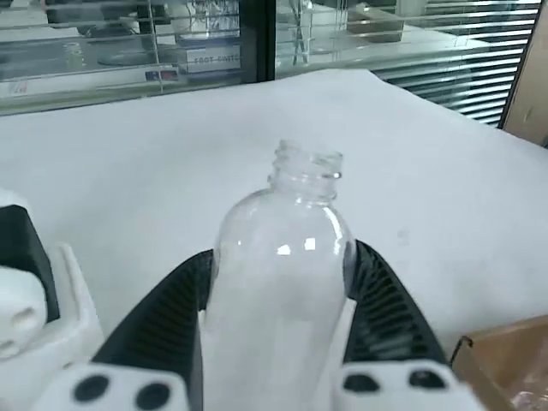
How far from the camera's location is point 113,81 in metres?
0.626

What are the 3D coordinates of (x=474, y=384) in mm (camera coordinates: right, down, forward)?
(89, 82, 178)

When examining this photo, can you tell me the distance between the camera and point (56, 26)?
566 mm

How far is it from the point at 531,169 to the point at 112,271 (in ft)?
1.435

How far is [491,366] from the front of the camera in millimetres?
198

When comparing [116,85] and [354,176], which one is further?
[116,85]

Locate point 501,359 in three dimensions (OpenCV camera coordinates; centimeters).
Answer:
(11.2, 7.8, 19.8)

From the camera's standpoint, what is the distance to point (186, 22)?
0.631 meters

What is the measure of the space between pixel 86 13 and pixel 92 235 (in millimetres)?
434

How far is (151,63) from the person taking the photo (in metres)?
0.644

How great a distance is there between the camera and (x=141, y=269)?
0.276 metres

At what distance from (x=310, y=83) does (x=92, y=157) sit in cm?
36.4

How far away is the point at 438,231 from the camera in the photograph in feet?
1.103

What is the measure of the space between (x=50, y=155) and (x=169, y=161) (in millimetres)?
122

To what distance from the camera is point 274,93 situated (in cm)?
58.9

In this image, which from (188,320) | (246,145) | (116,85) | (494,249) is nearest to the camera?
(188,320)

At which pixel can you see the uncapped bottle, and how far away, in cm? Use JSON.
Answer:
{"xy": [282, 257], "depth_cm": 11.7}

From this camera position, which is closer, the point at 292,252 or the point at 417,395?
the point at 417,395
